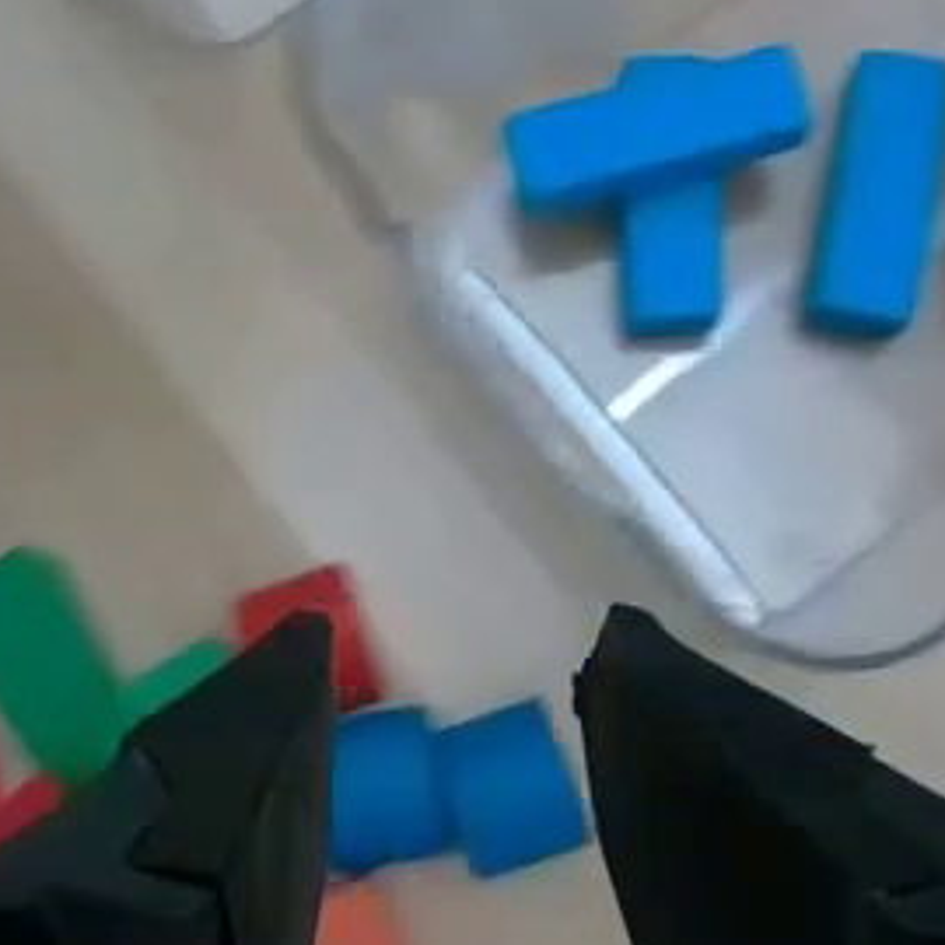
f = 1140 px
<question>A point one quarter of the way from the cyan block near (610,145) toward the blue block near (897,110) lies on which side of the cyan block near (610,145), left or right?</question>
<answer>right</answer>
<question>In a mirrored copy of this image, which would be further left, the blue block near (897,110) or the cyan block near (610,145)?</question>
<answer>the blue block</answer>
